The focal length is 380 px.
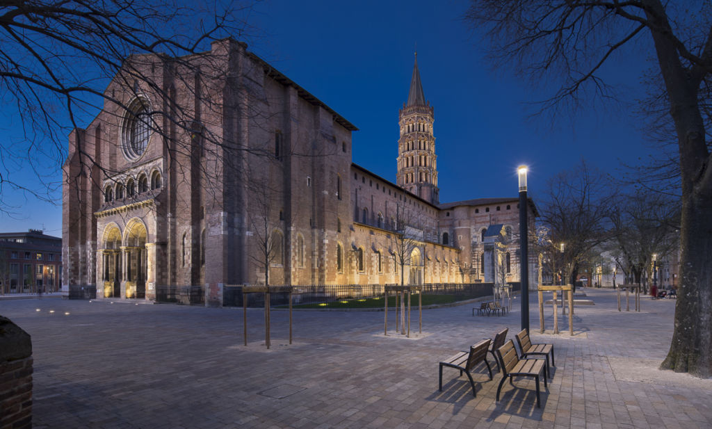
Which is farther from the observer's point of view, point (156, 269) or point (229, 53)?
point (156, 269)

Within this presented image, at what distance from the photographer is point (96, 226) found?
37.7 metres

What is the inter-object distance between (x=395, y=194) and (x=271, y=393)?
160 feet

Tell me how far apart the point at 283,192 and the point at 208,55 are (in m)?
25.8

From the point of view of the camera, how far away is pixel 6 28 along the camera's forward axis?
4.60m

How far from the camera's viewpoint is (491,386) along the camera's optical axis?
256 inches

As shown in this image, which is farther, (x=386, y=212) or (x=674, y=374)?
(x=386, y=212)

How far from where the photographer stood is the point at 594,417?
505 cm

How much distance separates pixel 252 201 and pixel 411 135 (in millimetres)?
58551

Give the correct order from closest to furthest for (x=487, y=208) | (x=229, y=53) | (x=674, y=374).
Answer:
(x=229, y=53) < (x=674, y=374) < (x=487, y=208)

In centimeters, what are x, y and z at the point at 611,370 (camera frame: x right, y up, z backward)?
(493, -302, -742)

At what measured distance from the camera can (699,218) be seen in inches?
274

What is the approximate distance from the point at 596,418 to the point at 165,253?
29625mm

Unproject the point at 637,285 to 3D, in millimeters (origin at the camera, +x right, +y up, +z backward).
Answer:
(14208, -3583, -19406)

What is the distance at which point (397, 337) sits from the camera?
11.3m

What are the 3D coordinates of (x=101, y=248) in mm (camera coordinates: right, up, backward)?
(-22492, -3015, -34000)

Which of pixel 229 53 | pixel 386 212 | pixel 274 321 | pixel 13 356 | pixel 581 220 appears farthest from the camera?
pixel 386 212

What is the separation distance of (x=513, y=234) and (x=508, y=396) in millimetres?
51994

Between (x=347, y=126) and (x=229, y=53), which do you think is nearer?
(x=229, y=53)

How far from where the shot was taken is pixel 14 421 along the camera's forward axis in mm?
3895

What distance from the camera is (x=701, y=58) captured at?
23.8 ft

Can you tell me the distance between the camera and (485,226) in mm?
64562

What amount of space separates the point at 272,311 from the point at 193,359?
12.8 m
